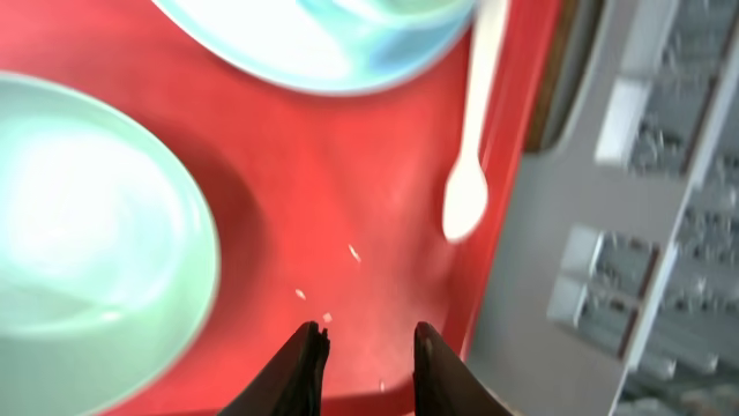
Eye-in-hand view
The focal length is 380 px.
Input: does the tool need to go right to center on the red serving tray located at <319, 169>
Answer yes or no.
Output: No
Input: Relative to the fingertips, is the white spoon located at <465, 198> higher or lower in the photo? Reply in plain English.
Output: The white spoon located at <465, 198> is higher in the photo.
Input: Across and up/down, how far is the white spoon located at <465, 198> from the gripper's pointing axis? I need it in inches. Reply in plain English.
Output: Aligning the claw with the white spoon located at <465, 198> in the gripper's frame takes 2.4 inches right and 0.9 inches down.
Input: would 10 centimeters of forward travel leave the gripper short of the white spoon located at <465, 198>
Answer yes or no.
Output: Yes
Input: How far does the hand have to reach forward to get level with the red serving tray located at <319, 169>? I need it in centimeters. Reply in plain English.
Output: In the pointing direction, the distance still to close between the jaws and the red serving tray located at <319, 169> is 11.6 centimeters.
